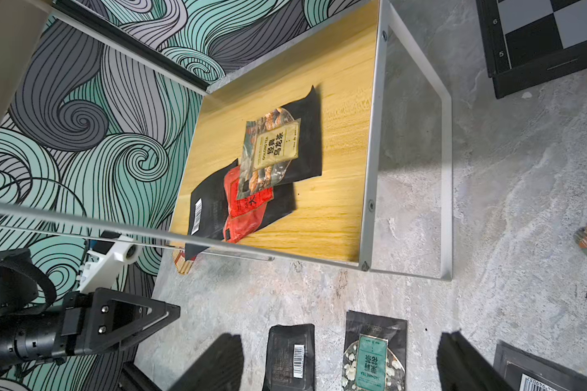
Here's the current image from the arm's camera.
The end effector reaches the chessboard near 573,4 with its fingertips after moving 20.7 centimetres to the right, 11.4 centimetres up and 22.4 centimetres forward.
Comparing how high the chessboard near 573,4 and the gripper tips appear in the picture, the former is higher.
